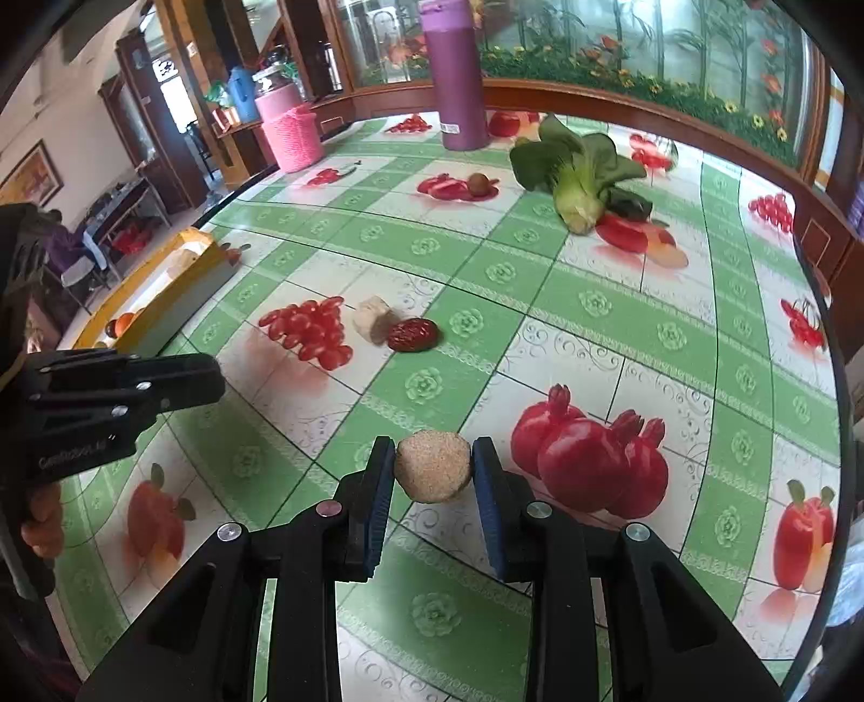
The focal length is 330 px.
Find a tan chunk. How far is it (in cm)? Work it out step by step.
Position in the image: (373, 319)
Opposite edges: (364, 338), (383, 300)
Apparent span = sqrt((383 - 364)**2 + (338 - 300)**2) = 42 px
True span ~ 2.5 cm
Depth = focal length * true span / apparent span = 330 * 2.5 / 42 = 19.6 cm
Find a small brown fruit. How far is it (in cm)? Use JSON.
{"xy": [478, 184], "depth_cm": 27.9}
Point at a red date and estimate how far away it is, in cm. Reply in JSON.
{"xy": [413, 335], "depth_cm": 18.8}
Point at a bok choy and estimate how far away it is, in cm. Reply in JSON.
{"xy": [578, 184], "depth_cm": 22.4}
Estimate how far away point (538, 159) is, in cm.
24.4
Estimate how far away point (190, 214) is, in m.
2.69
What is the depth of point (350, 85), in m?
1.03
